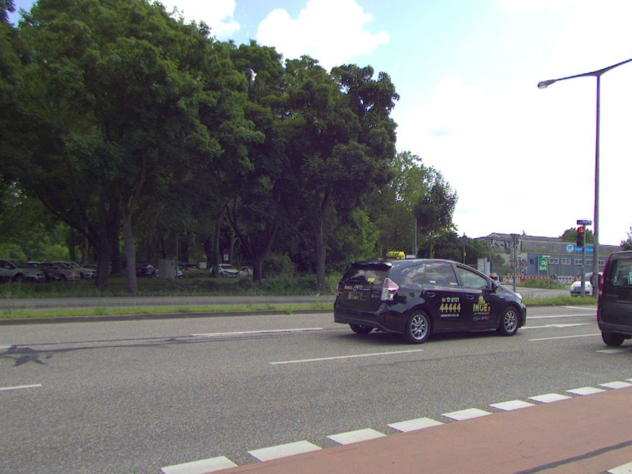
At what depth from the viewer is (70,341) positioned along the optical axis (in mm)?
8707

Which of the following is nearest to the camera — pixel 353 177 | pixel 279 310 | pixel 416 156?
pixel 279 310

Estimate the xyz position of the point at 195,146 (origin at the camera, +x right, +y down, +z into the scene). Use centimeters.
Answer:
(-493, -355, 2204)

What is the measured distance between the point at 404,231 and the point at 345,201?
40.1 meters

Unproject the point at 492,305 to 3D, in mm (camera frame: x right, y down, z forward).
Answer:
(3622, 1355, 11176)

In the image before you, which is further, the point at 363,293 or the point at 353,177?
the point at 353,177

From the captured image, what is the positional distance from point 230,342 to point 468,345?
163 inches

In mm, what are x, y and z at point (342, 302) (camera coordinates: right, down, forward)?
(498, 1214, 10233)

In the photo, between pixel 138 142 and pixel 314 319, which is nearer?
pixel 314 319

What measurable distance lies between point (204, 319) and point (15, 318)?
13.0ft

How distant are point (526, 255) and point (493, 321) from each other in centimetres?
5513

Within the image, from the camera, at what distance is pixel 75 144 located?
19.2 meters

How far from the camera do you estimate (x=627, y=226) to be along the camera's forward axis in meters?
63.2

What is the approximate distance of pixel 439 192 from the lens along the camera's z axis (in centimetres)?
3388

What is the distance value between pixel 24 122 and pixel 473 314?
2028cm

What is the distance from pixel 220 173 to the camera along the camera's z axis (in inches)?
1619

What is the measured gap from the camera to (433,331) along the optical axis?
11.2 metres

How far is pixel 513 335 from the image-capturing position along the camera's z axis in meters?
10.9

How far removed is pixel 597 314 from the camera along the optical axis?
401 inches

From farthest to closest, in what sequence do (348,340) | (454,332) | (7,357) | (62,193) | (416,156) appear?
(416,156)
(62,193)
(454,332)
(348,340)
(7,357)

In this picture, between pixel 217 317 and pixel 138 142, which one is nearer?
pixel 217 317

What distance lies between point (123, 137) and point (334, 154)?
9.83 m

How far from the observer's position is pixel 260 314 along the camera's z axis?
13580 millimetres
